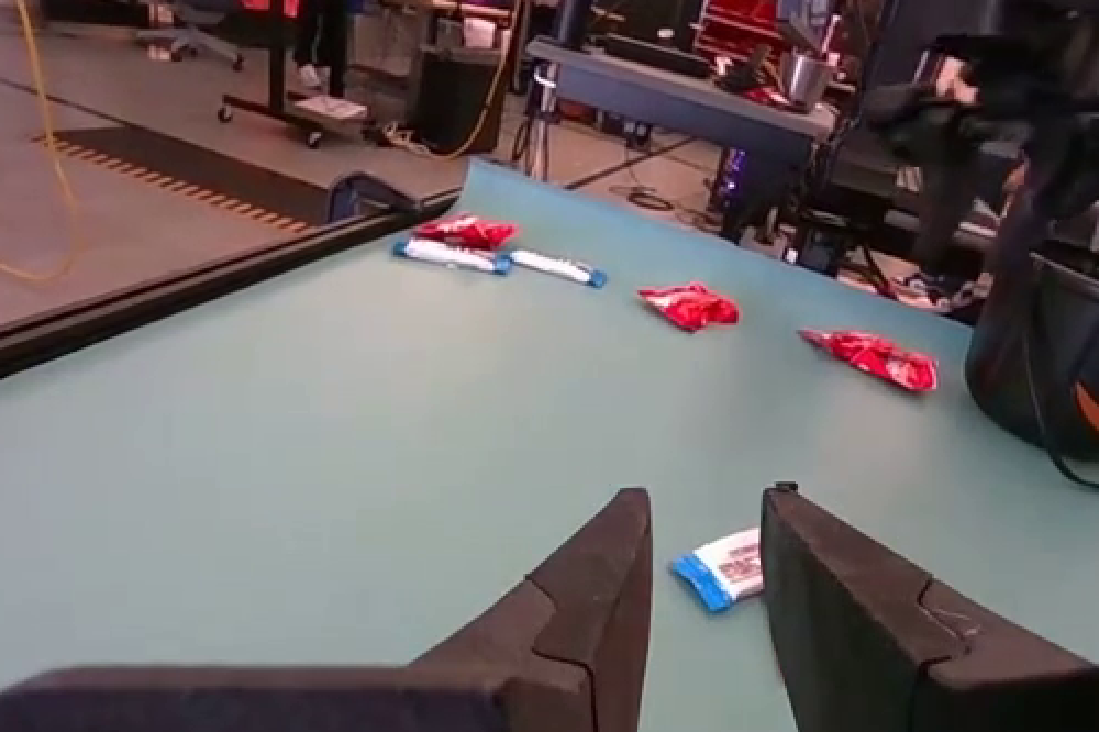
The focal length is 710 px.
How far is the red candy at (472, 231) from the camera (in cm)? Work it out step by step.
Real size ~ 7.6 cm
Edge pixels: (421, 224), (506, 237)
Size in pixels = sqrt((506 - 421)**2 + (237 - 224)**2) = 86 px
Distance = focal length * real size / size in pixels = 710 * 7.6 / 86 = 62.7 cm
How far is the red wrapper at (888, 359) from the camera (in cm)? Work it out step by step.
Real size ~ 11.2 cm
Edge pixels: (814, 330), (938, 380)
Size in pixels = sqrt((938 - 814)**2 + (380 - 330)**2) = 134 px
Distance = focal length * real size / size in pixels = 710 * 11.2 / 134 = 59.3 cm
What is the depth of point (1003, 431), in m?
0.561
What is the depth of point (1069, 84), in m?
0.335
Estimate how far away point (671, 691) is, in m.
0.271
